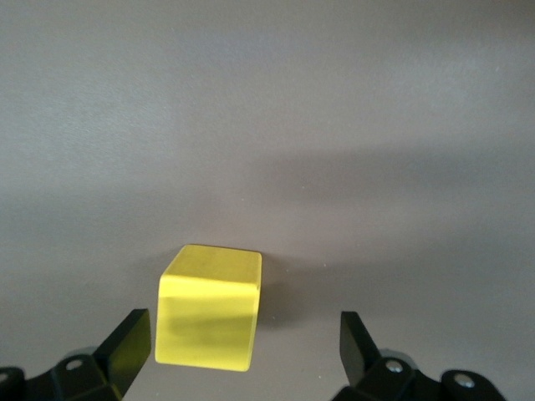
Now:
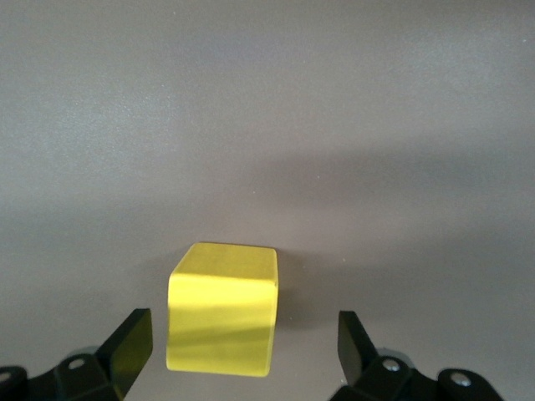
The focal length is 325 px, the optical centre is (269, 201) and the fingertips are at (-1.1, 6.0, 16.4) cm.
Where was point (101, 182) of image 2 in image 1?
[98, 184]
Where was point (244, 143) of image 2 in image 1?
[239, 143]
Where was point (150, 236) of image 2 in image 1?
[143, 237]
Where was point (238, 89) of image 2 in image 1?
[234, 92]
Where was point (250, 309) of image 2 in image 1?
[234, 309]
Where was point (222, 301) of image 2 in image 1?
[208, 301]
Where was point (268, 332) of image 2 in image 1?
[250, 331]
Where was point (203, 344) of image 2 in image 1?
[190, 340]
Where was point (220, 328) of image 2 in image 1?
[206, 326]
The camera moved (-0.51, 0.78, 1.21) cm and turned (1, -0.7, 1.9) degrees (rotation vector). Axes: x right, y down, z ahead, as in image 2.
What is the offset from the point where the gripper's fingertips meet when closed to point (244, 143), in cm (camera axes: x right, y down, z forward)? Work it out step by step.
Same point in image 1: (239, 143)
Lens distortion: small
With the camera's turn undone = (239, 143) rotated by (-1, 0.7, -1.9) degrees = (241, 150)
Parallax in y = 150 − 143 = 7 px, too small to triangulate
Estimated depth ≈ 18.1 cm
Right of the camera = (x − centre x) × depth / focal length = (244 − 269) × 18.1 / 325 = -1.4 cm
Down from the camera = (y − centre y) × depth / focal length = (143 − 201) × 18.1 / 325 = -3.2 cm
From the fingertips = (right, down, depth) − fingertips = (-1.4, -3.2, 18.1) − (-1.1, 6.0, 16.4) = (-0.3, -9.2, 1.7) cm
Is that point where the fingertips would close? no
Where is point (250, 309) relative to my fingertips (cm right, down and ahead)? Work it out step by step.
Same point in image 1: (234, 309)
Lens distortion: small
With the camera's turn undone = (234, 309) rotated by (-1, 0.7, -1.9) degrees = (242, 316)
Parallax in x = 242 − 250 = -8 px, too small to triangulate
Estimated depth ≈ 14.7 cm
Right of the camera = (x − centre x) × depth / focal length = (250 − 269) × 14.7 / 325 = -0.9 cm
Down from the camera = (y − centre y) × depth / focal length = (309 − 201) × 14.7 / 325 = 4.9 cm
From the fingertips = (right, down, depth) − fingertips = (-0.9, 4.9, 14.7) − (-1.1, 6.0, 16.4) = (0.2, -1.1, -1.7) cm
Is that point where the fingertips would close? maybe
